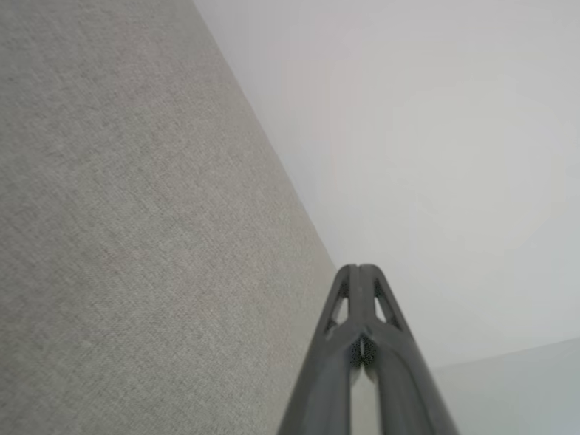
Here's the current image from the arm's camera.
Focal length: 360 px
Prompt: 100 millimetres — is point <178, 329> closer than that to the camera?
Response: No

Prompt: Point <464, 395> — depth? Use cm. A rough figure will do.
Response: 86 centimetres

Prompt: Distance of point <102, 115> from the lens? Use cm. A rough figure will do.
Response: 24 centimetres

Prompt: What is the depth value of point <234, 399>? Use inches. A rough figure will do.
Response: 10 inches

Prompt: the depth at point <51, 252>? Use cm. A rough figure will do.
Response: 18 centimetres

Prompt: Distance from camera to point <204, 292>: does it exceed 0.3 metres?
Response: No

